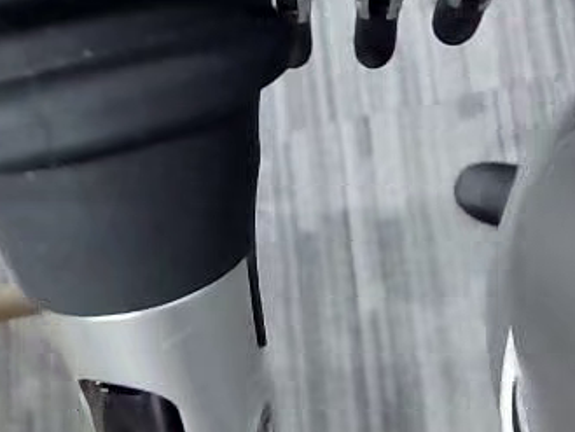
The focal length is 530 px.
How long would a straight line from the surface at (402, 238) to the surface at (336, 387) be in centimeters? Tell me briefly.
The Euclidean distance from the surface at (402, 238) to the surface at (336, 387) measures 19.1 centimetres.
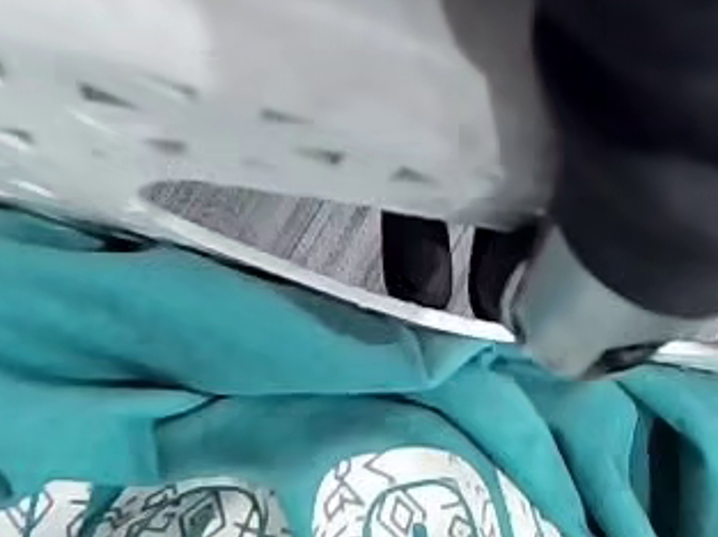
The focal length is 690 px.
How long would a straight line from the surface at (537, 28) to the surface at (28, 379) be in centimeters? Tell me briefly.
The Euclidean distance from the surface at (537, 28) to the surface at (28, 379) measures 11.4 centimetres.
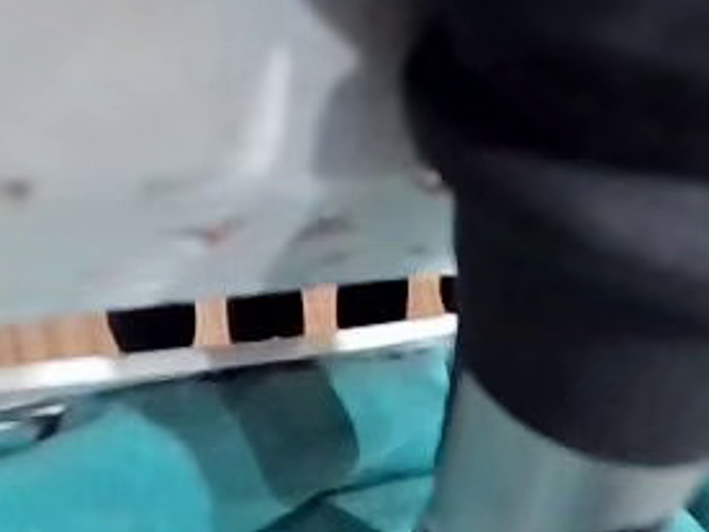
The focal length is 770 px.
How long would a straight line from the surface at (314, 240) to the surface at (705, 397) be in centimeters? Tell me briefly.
The Euclidean distance from the surface at (314, 240) to the surface at (705, 397) measures 3.9 centimetres.
